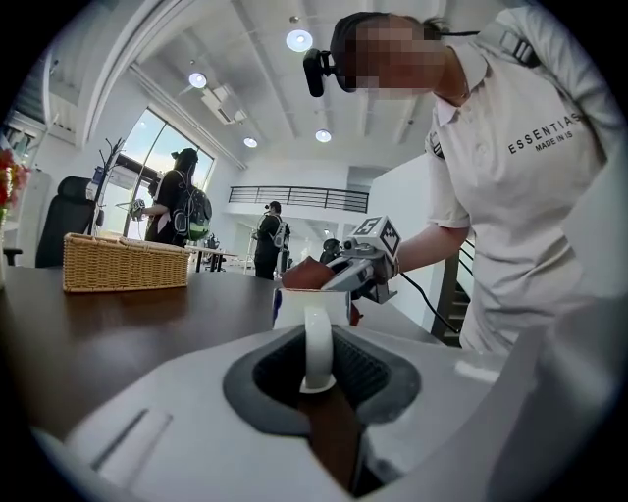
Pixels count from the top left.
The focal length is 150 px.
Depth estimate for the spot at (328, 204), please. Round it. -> ~5.3 metres
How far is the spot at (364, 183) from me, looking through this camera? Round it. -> ~5.1 metres
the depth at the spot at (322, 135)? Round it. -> ~4.4 metres
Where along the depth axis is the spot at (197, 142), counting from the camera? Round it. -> ~3.9 metres
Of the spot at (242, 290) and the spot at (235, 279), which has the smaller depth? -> The spot at (242, 290)
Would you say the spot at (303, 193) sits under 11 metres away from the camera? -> Yes
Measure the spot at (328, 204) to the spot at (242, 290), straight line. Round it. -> ~5.3 metres
